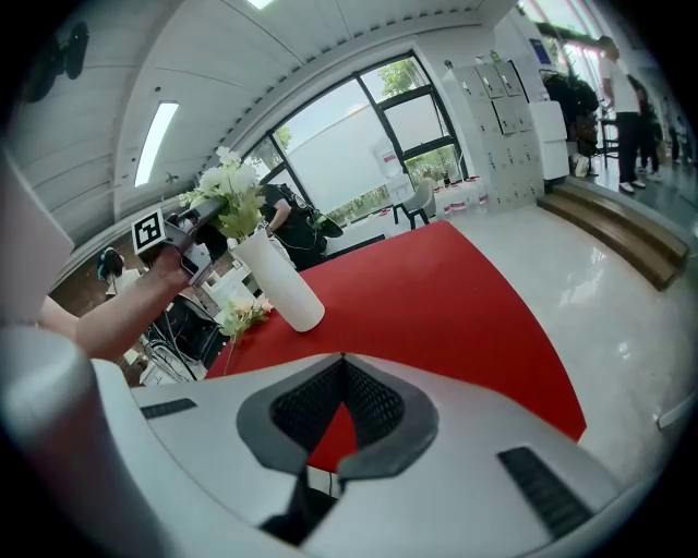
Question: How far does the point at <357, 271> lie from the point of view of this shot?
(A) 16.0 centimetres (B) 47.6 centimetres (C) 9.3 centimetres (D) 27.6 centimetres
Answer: (B) 47.6 centimetres

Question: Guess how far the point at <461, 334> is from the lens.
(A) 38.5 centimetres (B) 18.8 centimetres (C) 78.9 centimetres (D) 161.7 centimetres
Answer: (B) 18.8 centimetres

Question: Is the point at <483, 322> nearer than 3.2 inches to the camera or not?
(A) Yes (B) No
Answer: (B) No

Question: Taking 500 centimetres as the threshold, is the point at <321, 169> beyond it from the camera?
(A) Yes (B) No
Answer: (B) No

